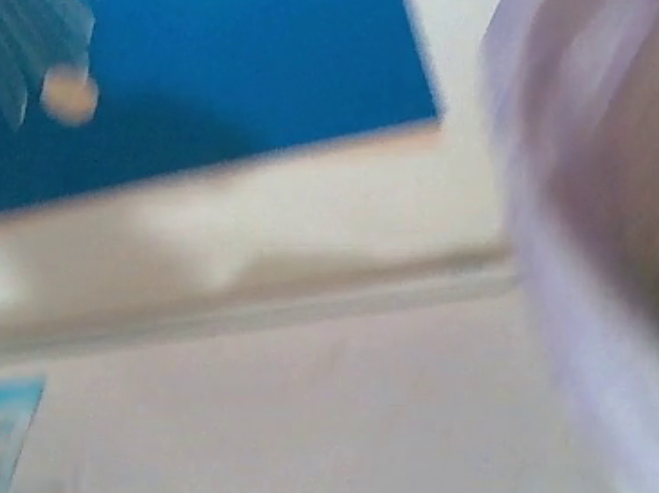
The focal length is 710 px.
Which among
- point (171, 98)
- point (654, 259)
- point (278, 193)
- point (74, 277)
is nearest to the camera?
point (654, 259)

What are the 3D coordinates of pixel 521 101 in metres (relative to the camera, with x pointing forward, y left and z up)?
(0.199, -0.054, 0.040)

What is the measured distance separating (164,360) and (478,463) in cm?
27.6

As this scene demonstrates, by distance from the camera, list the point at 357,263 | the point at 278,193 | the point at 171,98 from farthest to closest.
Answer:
the point at 357,263
the point at 278,193
the point at 171,98

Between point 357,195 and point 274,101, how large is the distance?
0.098 meters

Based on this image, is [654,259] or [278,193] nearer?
[654,259]

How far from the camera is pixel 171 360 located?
581 millimetres

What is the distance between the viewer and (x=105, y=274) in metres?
0.614

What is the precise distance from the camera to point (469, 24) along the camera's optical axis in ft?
1.313

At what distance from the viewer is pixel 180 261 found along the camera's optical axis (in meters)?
0.592

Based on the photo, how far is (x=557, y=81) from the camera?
22.7cm

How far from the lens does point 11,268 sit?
61.9 centimetres

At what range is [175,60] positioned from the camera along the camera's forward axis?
0.435m

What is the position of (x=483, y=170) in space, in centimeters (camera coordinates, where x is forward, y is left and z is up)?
(48.5, -10.5, 5.2)

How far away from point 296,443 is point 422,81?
10.18 inches

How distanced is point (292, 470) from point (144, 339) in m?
0.199

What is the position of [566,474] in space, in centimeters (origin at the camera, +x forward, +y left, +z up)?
(41.5, -14.3, -13.7)

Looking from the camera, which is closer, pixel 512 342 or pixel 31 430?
pixel 512 342

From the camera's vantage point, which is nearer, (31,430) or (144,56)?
(144,56)

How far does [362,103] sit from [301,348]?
19.7cm

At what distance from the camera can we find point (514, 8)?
21.6 centimetres

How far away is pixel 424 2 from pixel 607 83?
16.3 cm

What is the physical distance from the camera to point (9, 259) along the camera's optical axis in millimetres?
608
